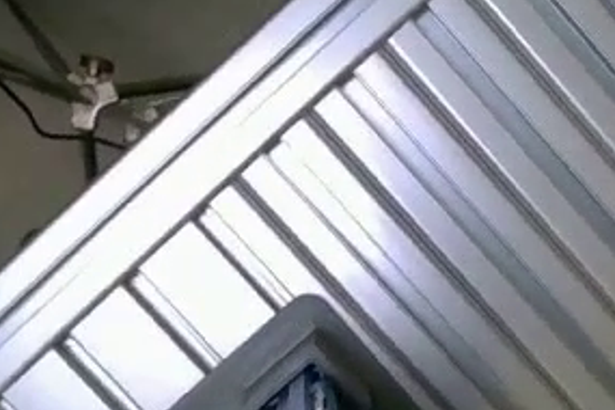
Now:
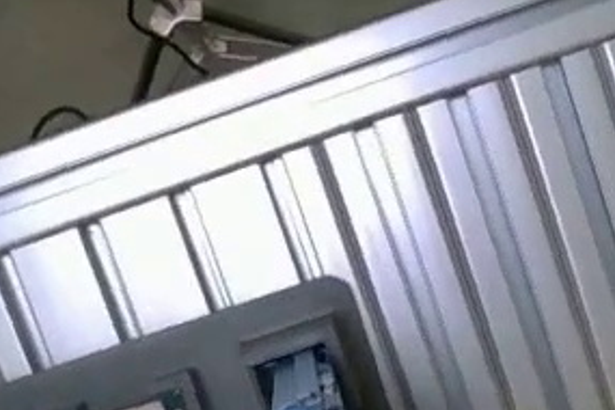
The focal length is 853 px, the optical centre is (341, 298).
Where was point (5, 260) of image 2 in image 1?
[2, 404]
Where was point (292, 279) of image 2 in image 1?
[268, 314]
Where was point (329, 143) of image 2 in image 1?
[247, 174]
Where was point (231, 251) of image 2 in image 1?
[202, 311]
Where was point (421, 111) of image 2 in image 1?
[319, 108]
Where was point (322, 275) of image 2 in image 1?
[293, 298]
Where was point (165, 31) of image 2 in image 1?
[89, 124]
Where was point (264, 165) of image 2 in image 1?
[198, 219]
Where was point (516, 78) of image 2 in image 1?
[395, 40]
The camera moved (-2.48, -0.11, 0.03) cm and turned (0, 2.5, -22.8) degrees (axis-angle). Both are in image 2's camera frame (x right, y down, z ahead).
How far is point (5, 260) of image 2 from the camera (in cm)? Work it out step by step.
In image 1: (2, 404)
Lens distortion: small
With the camera's turn undone = (2, 404) rotated by (0, -2.5, 22.8) degrees = (-56, 256)
Parallax in x = -56 - 5 = -61 px
Pixels from centre = -56 - 341 = -397 px
Depth = (focal length * move right - pixels from centre * move ahead) / parallax = (853 * (-2.48) - (-397) * 0.03) / (-61) = (-2115.44 - (-11.91)) / (-61) = -2103.53 / (-61) = 34.5 cm
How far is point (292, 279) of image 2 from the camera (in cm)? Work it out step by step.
In image 1: (268, 314)
Lens distortion: small
With the camera's turn undone = (268, 314) rotated by (0, -2.5, 22.8) degrees = (231, 277)
Parallax in x = 231 - 292 = -61 px
Pixels from centre = 231 - 341 = -110 px
Depth = (focal length * move right - pixels from centre * move ahead) / parallax = (853 * (-2.48) - (-110) * 0.03) / (-61) = (-2115.44 - (-3.3)) / (-61) = -2112.14 / (-61) = 34.6 cm
